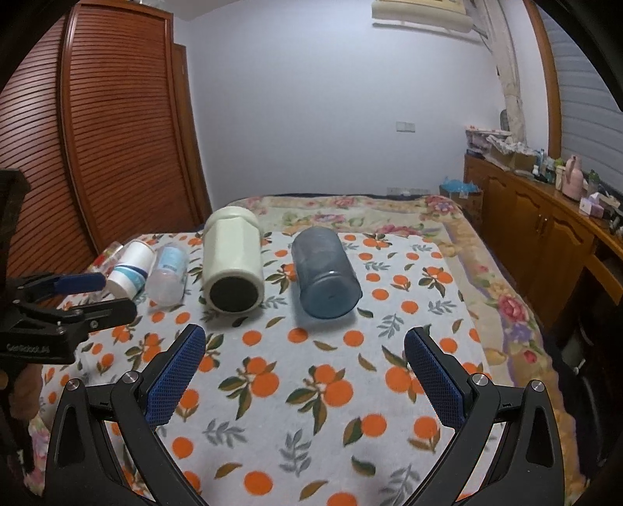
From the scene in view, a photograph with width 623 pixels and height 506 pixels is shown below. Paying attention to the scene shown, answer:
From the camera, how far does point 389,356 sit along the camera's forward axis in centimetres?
20.4

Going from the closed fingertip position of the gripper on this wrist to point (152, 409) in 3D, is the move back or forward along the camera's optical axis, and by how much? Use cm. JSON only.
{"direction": "back", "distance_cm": 7.4}

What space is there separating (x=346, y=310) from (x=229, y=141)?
7.662 feet

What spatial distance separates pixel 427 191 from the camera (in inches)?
79.22

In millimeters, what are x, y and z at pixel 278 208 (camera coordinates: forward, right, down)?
(1313, -145, -274)

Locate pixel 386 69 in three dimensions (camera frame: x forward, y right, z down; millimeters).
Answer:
(1488, 695, -1605)

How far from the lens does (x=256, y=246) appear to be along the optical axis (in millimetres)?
289

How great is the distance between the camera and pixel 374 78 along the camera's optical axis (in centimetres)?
155.6

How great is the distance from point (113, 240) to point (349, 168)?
1923 mm

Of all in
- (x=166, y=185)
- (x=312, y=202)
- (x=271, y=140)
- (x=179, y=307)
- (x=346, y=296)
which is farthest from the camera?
(x=271, y=140)

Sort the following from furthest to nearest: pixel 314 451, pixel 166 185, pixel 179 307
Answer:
pixel 166 185, pixel 179 307, pixel 314 451

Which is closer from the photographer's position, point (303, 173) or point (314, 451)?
point (314, 451)

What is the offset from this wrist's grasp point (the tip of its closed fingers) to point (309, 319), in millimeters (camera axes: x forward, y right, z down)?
(130, 4, 31)

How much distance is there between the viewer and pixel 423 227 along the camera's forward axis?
100.8cm

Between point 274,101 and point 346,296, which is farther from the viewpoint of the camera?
point 274,101

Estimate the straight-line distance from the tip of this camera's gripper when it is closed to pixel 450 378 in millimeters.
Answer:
81

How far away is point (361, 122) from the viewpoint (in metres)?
1.805

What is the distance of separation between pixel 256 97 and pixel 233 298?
2.210m

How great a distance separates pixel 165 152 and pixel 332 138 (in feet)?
4.676

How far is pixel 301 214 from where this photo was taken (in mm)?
1237

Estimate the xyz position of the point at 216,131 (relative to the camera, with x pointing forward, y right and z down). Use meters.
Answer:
(2.045, -0.884, -1.268)

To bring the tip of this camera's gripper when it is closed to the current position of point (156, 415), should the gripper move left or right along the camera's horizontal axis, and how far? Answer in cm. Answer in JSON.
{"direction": "left", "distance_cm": 5.2}

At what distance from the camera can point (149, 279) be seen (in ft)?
0.878

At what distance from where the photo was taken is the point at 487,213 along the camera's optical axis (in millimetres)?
1441

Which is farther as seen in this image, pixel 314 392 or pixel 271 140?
pixel 271 140

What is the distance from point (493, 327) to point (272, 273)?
0.593m

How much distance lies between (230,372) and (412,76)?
2.321 meters
